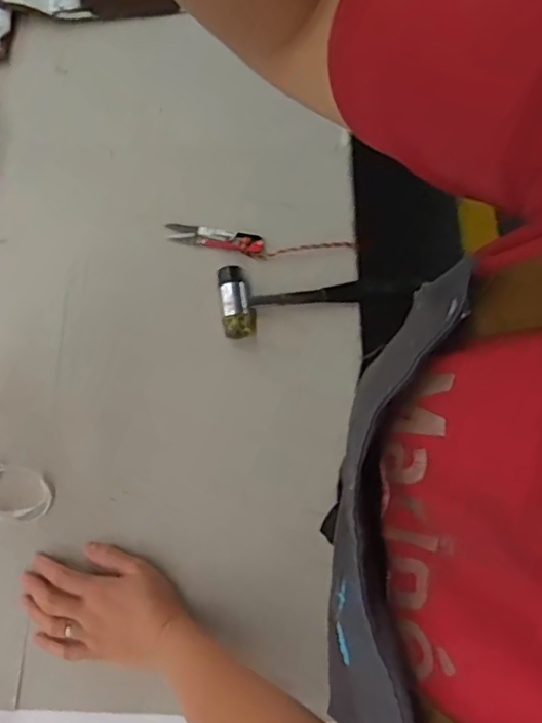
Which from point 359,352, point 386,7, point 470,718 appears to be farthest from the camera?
point 359,352

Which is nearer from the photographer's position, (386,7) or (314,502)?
(386,7)

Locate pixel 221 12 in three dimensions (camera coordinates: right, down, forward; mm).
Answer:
(-26, -172, 288)

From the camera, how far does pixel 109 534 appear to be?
557 millimetres

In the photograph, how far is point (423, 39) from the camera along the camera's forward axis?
27.6cm

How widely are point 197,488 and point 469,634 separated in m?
0.376

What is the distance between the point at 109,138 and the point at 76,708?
561mm

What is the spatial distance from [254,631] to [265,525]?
0.295 feet

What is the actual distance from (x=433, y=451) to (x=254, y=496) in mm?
344

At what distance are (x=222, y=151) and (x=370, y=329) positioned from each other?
0.804 ft

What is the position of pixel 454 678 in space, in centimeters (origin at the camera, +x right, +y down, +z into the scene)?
(6.0, 11.0, 23.5)

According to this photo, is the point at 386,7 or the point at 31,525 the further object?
the point at 31,525

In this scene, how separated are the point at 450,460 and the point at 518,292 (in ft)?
0.234

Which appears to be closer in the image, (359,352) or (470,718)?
(470,718)

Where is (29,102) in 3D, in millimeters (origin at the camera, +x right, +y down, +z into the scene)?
(-273, -293, 625)

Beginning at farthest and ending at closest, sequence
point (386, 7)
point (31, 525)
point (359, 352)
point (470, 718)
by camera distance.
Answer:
point (359, 352) → point (31, 525) → point (386, 7) → point (470, 718)

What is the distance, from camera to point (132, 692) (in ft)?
1.773

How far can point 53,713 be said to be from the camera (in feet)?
1.704

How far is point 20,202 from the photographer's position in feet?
1.994

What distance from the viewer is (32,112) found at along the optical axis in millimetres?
624

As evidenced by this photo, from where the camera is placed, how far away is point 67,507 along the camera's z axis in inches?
21.71

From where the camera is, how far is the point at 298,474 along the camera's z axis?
1.953ft

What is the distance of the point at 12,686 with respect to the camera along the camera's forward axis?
1.684 ft
